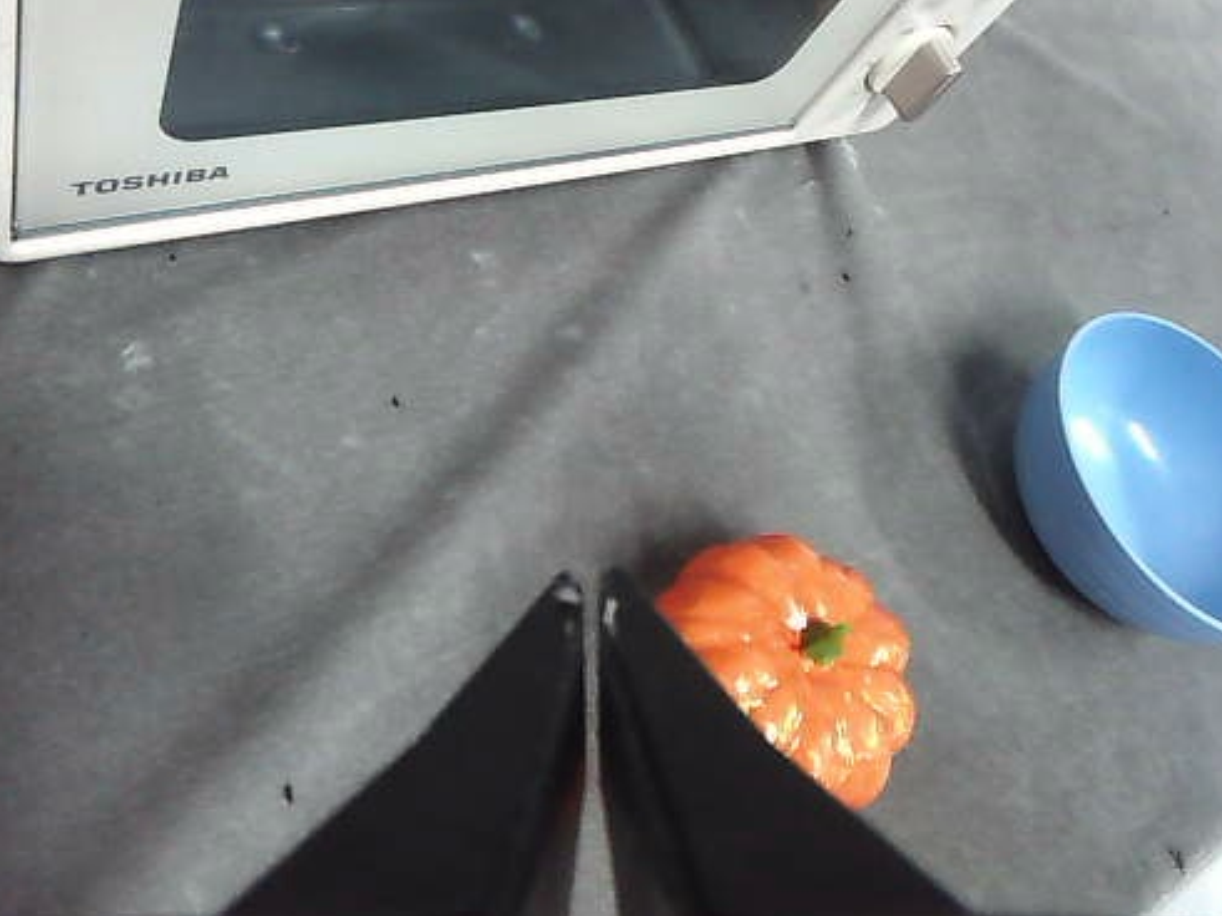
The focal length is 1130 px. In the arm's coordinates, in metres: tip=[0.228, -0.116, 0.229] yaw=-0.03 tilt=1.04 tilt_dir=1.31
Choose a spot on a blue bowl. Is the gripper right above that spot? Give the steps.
Blue bowl: at (1168, 489)
Going straight down, the gripper lands at: (295, 898)
Gap right in the picture ≈ 0.349 m
Gap up in the picture ≈ 0.182 m
Picture right, in the arm's axes = (cos(yaw), sin(yaw)) = (cos(-0.03), sin(-0.03)) = (1.000, -0.030)
Picture up, in the arm's axes = (-sin(yaw), cos(yaw)) = (0.030, 1.000)
Move = gap right * picture right + gap up * picture up = 0.349 * (1.000, -0.030) + 0.182 * (0.030, 1.000) = (0.354, 0.172) m
Goal = tip + move = (0.228, -0.116) + (0.354, 0.172) = (0.582, 0.056) m
Distance to move = sqrt(0.354^2 + 0.172^2) = 0.394 m
Lined up (within 0.02 m)? 0.394 >= 0.02, so no
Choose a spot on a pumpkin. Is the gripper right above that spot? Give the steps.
Pumpkin: at (782, 621)
Going straight down, the gripper lands at: (295, 898)
Gap right in the picture ≈ 0.127 m
Gap up in the picture ≈ 0.076 m
Picture right, in the arm's axes = (cos(yaw), sin(yaw)) = (cos(-0.03), sin(-0.03)) = (1.000, -0.030)
Picture up, in the arm's axes = (-sin(yaw), cos(yaw)) = (0.030, 1.000)
Move = gap right * picture right + gap up * picture up = 0.127 * (1.000, -0.030) + 0.076 * (0.030, 1.000) = (0.129, 0.072) m
Goal = tip + move = (0.228, -0.116) + (0.129, 0.072) = (0.357, -0.044) m
Distance to move = sqrt(0.129^2 + 0.072^2) = 0.148 m
Lined up (within 0.02 m)? 0.148 >= 0.02, so no
